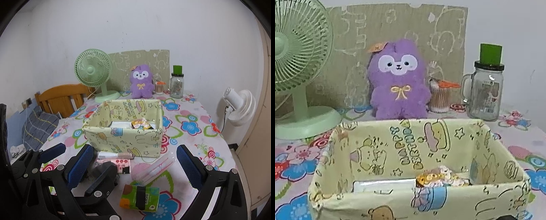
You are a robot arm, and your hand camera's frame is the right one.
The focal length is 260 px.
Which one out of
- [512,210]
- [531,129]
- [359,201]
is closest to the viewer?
[359,201]

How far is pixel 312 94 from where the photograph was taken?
2.277 ft

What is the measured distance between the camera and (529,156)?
449 mm

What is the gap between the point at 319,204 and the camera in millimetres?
182

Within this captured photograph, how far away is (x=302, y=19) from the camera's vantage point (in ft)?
1.433

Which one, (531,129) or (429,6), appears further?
(429,6)

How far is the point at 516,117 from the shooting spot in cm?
65.9

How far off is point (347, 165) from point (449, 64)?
475 mm

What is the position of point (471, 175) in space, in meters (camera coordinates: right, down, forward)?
(0.085, 0.090, 0.344)

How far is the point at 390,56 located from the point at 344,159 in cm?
36.2

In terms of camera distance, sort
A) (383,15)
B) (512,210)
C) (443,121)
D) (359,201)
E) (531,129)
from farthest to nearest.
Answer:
1. (383,15)
2. (531,129)
3. (443,121)
4. (512,210)
5. (359,201)

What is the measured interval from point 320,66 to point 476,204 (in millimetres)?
415

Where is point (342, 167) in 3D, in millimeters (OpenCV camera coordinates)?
(-83, 67, 301)

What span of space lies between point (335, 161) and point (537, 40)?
694 mm

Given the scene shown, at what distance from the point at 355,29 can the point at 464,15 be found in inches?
11.27

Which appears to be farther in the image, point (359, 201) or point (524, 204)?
point (524, 204)

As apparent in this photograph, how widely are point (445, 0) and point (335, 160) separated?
1.793ft

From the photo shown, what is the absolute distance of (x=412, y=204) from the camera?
19.2 cm

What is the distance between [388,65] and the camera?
60.7 centimetres

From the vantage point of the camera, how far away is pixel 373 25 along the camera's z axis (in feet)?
2.169

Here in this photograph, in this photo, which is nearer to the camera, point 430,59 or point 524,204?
point 524,204

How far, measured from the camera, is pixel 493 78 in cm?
58.7

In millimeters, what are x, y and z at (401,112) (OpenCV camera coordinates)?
(-19, 7, 590)
